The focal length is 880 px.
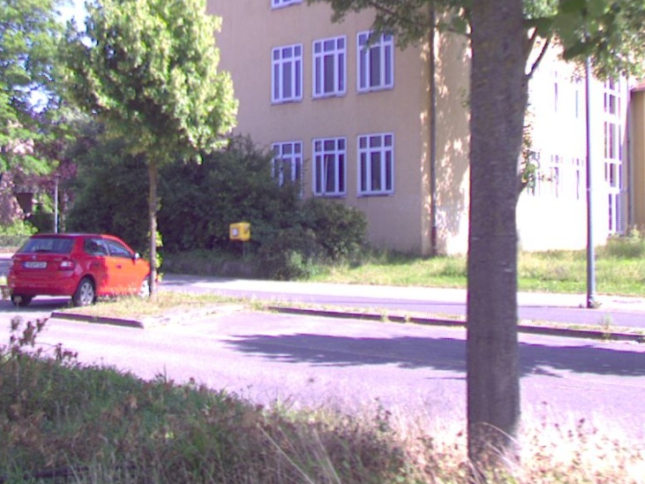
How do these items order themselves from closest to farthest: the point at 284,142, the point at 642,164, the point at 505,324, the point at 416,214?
the point at 505,324 < the point at 416,214 < the point at 284,142 < the point at 642,164

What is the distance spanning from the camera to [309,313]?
17062mm

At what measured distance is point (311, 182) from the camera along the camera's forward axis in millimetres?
32056

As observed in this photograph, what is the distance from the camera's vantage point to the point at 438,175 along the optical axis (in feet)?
99.1

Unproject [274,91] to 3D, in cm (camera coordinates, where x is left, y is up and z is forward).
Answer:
(185, 561, 3335)

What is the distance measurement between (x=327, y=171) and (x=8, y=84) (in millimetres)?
23833

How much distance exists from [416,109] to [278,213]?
20.4ft

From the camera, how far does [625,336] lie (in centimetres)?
1342

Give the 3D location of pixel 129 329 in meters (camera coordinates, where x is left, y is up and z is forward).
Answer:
(2.87, -1.26, 12.92)

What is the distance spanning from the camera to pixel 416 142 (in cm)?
2941

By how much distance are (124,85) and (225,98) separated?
185 cm

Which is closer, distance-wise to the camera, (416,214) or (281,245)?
(281,245)

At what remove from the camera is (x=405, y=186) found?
2968 centimetres

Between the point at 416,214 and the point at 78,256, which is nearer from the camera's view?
the point at 78,256

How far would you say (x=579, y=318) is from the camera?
15.1 m

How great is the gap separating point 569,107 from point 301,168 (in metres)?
16.4

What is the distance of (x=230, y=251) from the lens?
2653 cm

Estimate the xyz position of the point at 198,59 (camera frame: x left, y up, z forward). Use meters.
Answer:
(2.22, 3.16, 15.42)

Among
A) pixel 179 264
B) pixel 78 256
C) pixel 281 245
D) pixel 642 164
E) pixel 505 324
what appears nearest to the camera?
pixel 505 324

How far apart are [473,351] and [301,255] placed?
13.5m

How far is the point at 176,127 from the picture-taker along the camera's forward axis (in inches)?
606

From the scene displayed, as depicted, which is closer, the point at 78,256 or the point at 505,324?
the point at 505,324

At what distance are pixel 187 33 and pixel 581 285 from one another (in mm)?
10250
